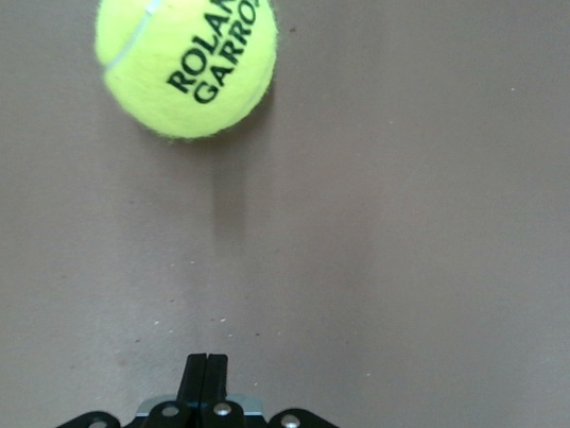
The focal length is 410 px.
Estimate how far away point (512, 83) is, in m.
0.21
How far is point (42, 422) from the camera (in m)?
0.23
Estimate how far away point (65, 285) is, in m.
0.21
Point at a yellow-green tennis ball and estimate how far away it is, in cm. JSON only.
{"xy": [186, 32], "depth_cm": 11.9}
